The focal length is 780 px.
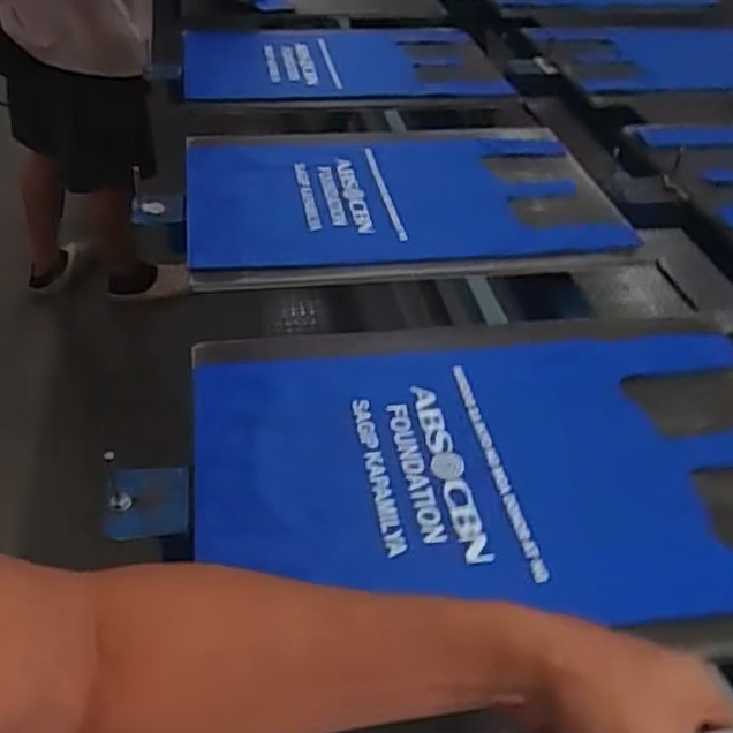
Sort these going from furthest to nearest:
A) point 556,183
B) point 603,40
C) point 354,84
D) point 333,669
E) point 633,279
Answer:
1. point 603,40
2. point 354,84
3. point 556,183
4. point 633,279
5. point 333,669

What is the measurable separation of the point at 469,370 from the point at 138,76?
1.18 meters

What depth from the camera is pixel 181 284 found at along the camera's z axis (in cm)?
216.5

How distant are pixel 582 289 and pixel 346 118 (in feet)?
1.85

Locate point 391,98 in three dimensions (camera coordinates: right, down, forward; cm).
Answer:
(4.4, -47.9, 137.2)

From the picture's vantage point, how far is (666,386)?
81.5 centimetres

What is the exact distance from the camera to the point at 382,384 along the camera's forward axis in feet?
2.63

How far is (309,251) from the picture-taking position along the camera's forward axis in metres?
1.03

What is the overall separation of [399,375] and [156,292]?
1.54 meters

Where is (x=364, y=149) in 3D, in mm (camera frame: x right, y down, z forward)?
(-3, -332, 1176)

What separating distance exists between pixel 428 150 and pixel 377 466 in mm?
664

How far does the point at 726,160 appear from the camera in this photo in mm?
1234

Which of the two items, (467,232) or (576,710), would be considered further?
(467,232)

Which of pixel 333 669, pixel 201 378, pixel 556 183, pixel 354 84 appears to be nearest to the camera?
pixel 333 669

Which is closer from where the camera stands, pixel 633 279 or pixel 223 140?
pixel 633 279

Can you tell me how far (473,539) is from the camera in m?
0.68

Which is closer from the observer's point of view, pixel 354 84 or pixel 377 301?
pixel 354 84

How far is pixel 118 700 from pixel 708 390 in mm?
685

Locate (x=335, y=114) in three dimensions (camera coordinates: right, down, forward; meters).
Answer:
(-0.054, -0.446, 1.357)

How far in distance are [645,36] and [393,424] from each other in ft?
4.01

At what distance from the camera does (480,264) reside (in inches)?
39.05

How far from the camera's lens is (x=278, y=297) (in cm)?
200.4

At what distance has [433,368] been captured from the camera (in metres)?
0.83
